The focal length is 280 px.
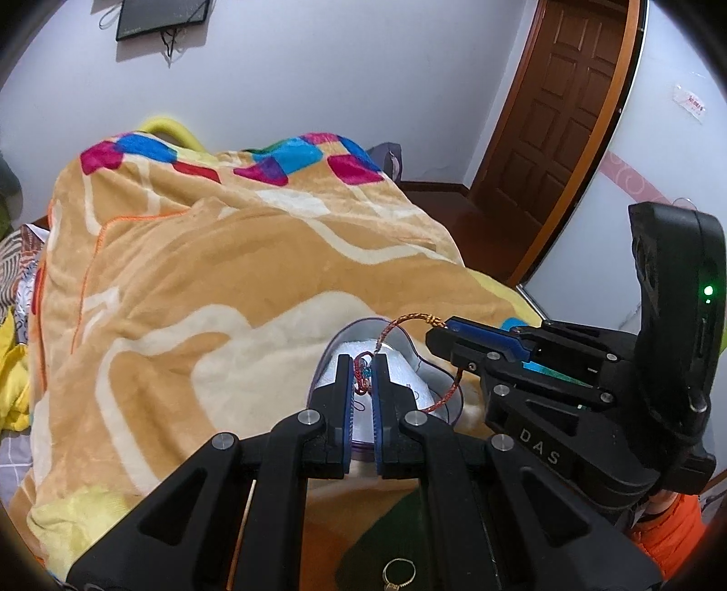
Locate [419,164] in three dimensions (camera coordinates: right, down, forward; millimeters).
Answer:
(374, -872, 1728)

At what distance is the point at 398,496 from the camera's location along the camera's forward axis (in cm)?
13.7

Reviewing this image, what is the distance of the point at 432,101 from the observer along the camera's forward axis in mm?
1374

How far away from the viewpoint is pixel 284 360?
0.646 feet

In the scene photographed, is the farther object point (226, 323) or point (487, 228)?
point (487, 228)

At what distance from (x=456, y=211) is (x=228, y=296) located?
1893 mm

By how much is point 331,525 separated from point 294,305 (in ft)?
0.542

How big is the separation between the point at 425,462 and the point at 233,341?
0.172 meters

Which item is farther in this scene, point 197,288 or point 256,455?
point 197,288

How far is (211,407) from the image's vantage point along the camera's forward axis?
151 millimetres

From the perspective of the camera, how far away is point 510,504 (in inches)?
1.77

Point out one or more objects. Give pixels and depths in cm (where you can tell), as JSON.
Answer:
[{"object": "purple heart-shaped box", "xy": [400, 346], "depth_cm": 20.0}, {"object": "wooden door", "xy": [545, 118], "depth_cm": 124.2}, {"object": "gold ring", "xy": [399, 575]}]

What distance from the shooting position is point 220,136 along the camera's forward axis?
101.9cm

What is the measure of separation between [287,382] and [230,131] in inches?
51.05

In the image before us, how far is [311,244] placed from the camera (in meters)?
0.263

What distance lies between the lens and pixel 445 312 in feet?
0.840

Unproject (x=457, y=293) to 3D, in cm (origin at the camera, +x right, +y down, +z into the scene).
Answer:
(9.8, 0.1, 28.2)

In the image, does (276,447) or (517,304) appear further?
(517,304)
